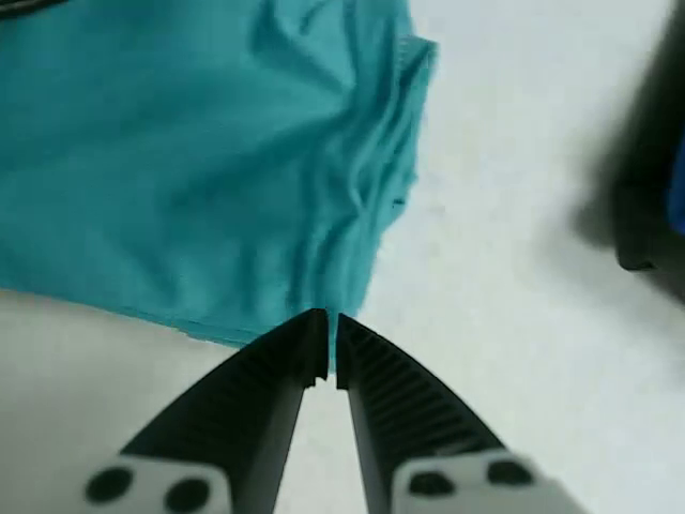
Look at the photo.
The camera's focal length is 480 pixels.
the spot at <172, 216> z-depth: 0.193 metres.
more distant of the spot at <632, 174> / the spot at <278, 358>: The spot at <632, 174>.
the spot at <172, 216> → the spot at <447, 398> length: 0.139 metres.
the spot at <632, 174> distance from the spot at <39, 372>: 0.260 metres.
lens-to-spot at <113, 481> distance: 0.073 metres.
sensor-to-spot at <39, 372> distance: 0.198 metres.
